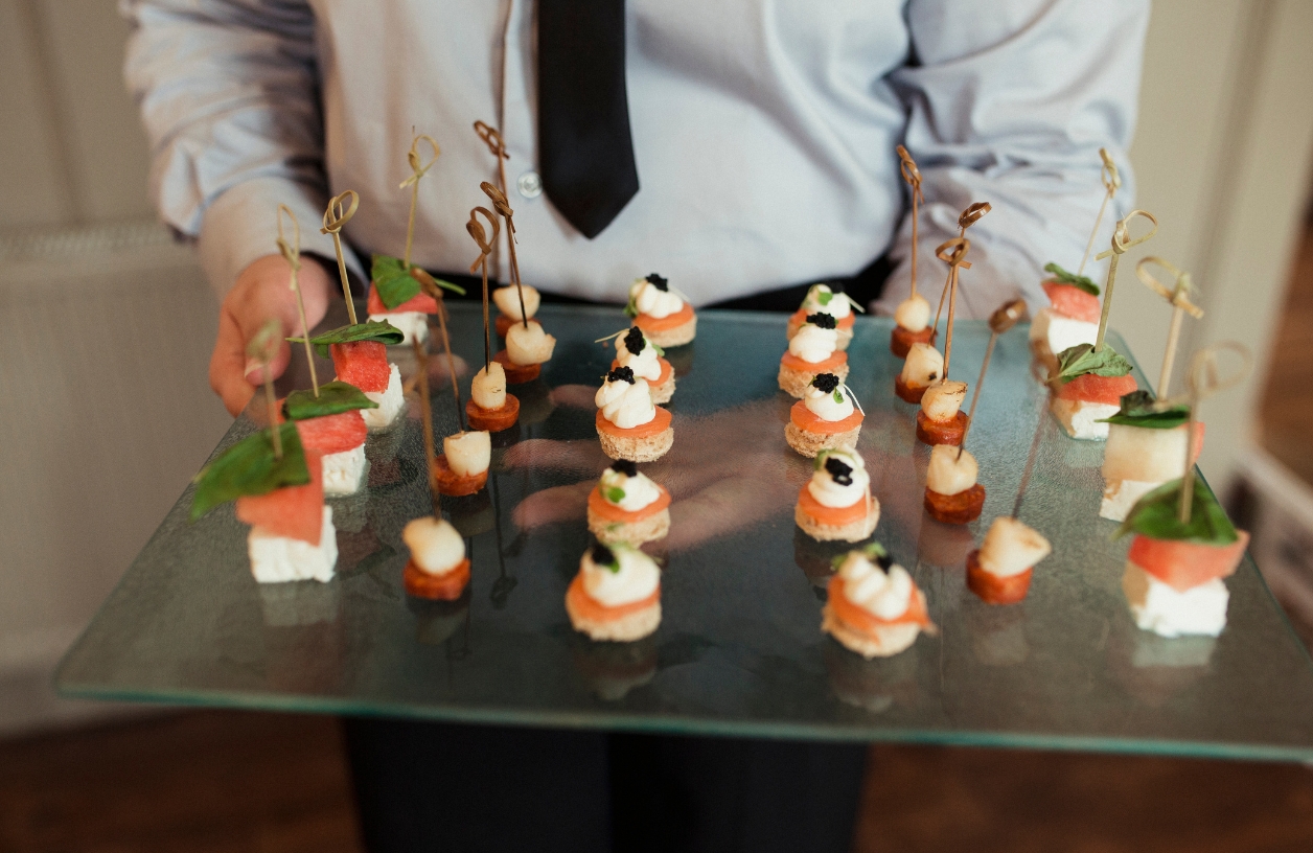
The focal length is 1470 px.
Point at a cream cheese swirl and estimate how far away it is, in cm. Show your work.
Position in the image: (619, 575)
Edge pixels: (579, 570), (660, 580)
Size in the image = √((660 - 579)² + (580 - 570)²) = 82 px
Actual size ≈ 3.2 cm
Depth = focal length · actual size / size in the image = 1470 · 3.2 / 82 = 57.4 cm
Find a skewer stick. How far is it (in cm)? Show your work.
Position in the image: (296, 285)
Edge pixels: (283, 205), (317, 399)
Size in the image = √((317 - 283)² + (399 - 205)²) = 197 px
Actual size ≈ 8.5 cm
Depth = focal length · actual size / size in the image = 1470 · 8.5 / 197 = 63.4 cm
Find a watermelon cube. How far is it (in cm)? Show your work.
Position in the image: (1185, 559)
Edge pixels: (1128, 559), (1244, 555)
Size in the image = √((1244 - 1128)² + (559 - 555)²) = 116 px
Actual size ≈ 4.5 cm
Depth = focal length · actual size / size in the image = 1470 · 4.5 / 116 = 57.0 cm
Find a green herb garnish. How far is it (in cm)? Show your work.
Position in the image: (1168, 520)
Edge pixels: (1128, 513), (1234, 525)
Size in the image = √((1234 - 1128)² + (525 - 513)²) = 107 px
Actual size ≈ 4.1 cm
Depth = focal length · actual size / size in the image = 1470 · 4.1 / 107 = 56.3 cm
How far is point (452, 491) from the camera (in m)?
0.66
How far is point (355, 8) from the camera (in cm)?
75.8
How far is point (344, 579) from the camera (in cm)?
60.9
